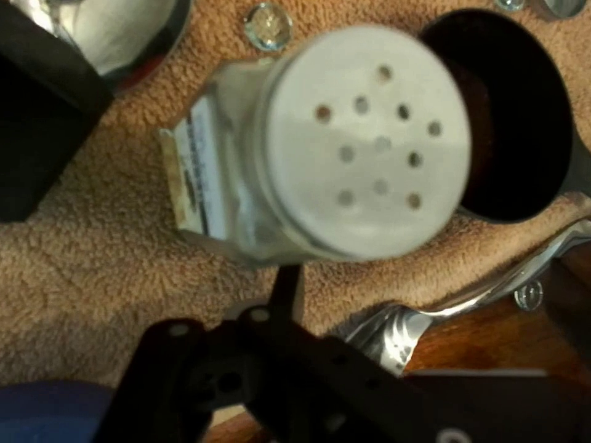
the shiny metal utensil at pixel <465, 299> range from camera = 21.7 cm
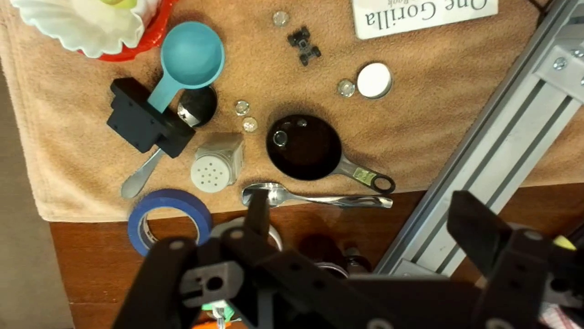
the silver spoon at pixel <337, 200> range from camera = 46.7 cm
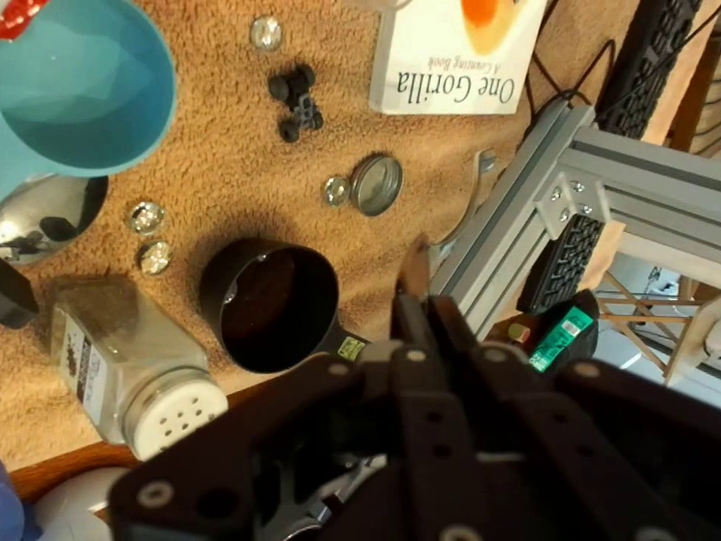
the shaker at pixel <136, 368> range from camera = 21.0 cm
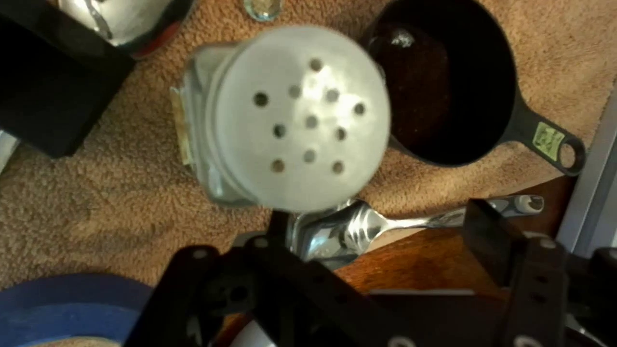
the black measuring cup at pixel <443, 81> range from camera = 20.9 cm
